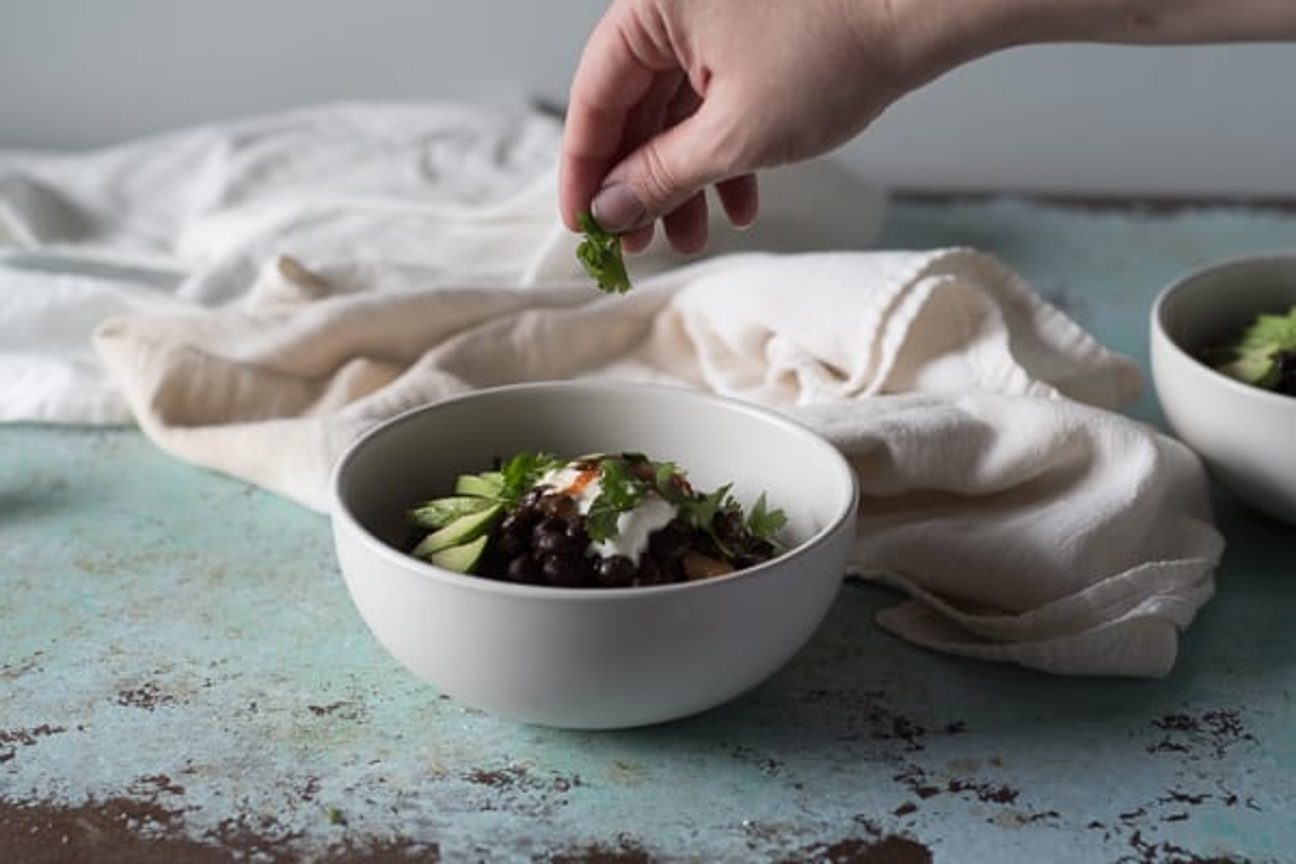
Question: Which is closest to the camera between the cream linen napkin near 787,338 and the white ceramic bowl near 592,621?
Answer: Closer: the white ceramic bowl

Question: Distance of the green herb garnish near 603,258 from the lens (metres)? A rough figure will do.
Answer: Roughly 0.83 m from the viewpoint.

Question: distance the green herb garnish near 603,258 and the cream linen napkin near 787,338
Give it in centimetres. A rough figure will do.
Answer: That's roughly 11 cm.

